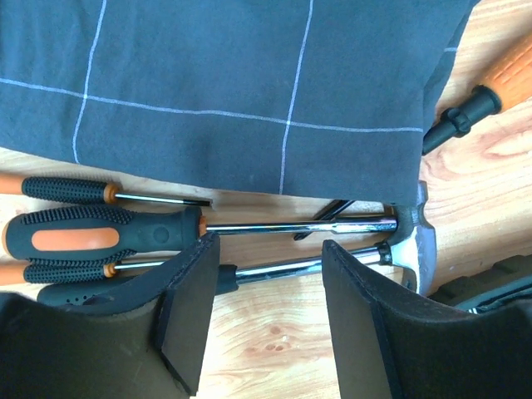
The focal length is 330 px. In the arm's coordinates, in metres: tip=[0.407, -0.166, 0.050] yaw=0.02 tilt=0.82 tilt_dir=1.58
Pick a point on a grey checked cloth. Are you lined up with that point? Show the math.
Grey checked cloth: at (296, 97)
Going straight down, the gripper lands at: (269, 234)
Error right in the picture ≈ 0.011 m
Error up in the picture ≈ 0.067 m
Picture right, in the arm's axes = (cos(yaw), sin(yaw)) = (cos(0.02), sin(0.02)) = (1.000, 0.020)
Picture up, in the arm's axes = (-sin(yaw), cos(yaw)) = (-0.020, 1.000)
Move = error right × picture right + error up × picture up = 0.011 × (1.000, 0.020) + 0.067 × (-0.020, 1.000) = (0.010, 0.067) m
Goal = tip + move = (0.407, -0.166) + (0.010, 0.067) = (0.417, -0.099) m
Length of the move = √(0.010² + 0.067²) = 0.068 m
Lined up (within 0.02 m)? 0.068 ≥ 0.02, so no
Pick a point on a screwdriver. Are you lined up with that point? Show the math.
Screwdriver: at (67, 190)
Going straight down, the gripper lands at: (269, 234)
Error right in the picture ≈ -0.106 m
Error up in the picture ≈ 0.022 m
Picture right, in the arm's axes = (cos(yaw), sin(yaw)) = (cos(0.02), sin(0.02)) = (1.000, 0.020)
Picture up, in the arm's axes = (-sin(yaw), cos(yaw)) = (-0.020, 1.000)
Move = error right × picture right + error up × picture up = -0.106 × (1.000, 0.020) + 0.022 × (-0.020, 1.000) = (-0.106, 0.020) m
Goal = tip + move = (0.407, -0.166) + (-0.106, 0.020) = (0.301, -0.146) m
Length of the move = √((-0.106)² + 0.020²) = 0.108 m
Lined up (within 0.02 m)? 0.108 ≥ 0.02, so no
